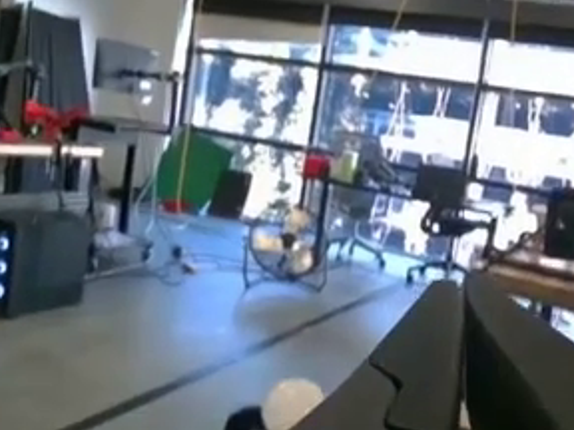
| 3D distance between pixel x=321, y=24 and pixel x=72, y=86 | 2.06 m |
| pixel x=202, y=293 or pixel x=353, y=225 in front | Pixel x=202, y=293 |
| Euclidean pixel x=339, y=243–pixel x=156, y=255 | 1.40 m |
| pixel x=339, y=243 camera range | 5.29 m |
